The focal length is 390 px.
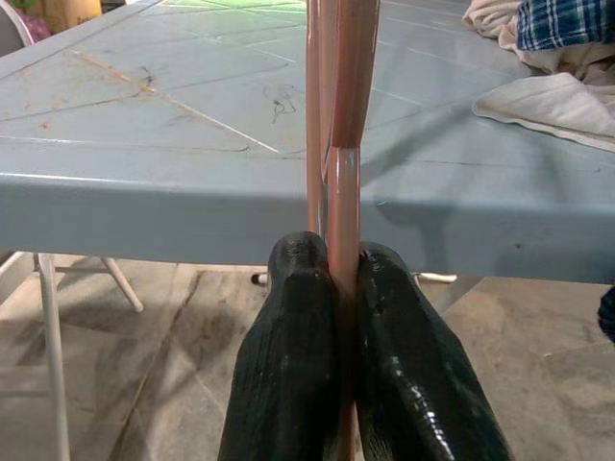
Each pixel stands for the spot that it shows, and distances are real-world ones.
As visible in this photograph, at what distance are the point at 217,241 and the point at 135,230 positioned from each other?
0.035 meters

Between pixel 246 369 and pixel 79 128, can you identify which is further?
pixel 79 128

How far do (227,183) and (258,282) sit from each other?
38.02 inches

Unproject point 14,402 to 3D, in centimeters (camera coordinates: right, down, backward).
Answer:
(-62.8, 36.9, -82.5)

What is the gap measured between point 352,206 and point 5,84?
26.6cm

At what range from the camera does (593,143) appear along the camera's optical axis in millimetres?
212

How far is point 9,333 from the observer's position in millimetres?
946

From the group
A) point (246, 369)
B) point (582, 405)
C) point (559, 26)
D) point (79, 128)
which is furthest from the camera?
point (582, 405)

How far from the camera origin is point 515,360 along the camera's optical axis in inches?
37.38

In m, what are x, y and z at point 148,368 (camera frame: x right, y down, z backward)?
(-0.374, 0.321, -0.895)

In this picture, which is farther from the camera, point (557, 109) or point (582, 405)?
point (582, 405)

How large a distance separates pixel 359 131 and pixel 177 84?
0.213 m

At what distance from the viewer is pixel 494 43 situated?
369mm

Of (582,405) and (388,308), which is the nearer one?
(388,308)

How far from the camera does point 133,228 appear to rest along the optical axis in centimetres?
16.5

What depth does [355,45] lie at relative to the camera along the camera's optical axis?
0.066 m

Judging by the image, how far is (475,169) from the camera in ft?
0.613

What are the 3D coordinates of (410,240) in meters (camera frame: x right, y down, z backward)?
(0.042, 0.005, -0.166)

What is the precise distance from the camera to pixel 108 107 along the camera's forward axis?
0.222m

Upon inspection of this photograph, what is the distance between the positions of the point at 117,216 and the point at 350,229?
121 mm

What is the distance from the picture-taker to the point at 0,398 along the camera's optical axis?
831mm

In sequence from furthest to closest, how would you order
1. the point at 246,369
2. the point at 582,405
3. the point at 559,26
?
the point at 582,405 → the point at 559,26 → the point at 246,369
